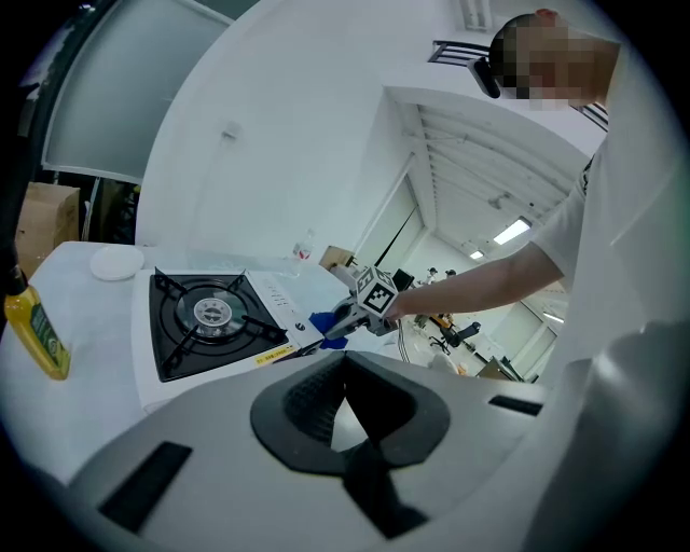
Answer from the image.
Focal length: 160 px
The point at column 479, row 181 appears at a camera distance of 1.73 metres.
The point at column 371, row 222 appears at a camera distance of 2.20 metres.
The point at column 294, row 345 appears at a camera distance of 0.28 metres.
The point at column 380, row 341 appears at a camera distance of 0.59 metres.
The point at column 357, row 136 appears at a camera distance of 1.19 metres.
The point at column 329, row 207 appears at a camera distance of 1.51 metres.
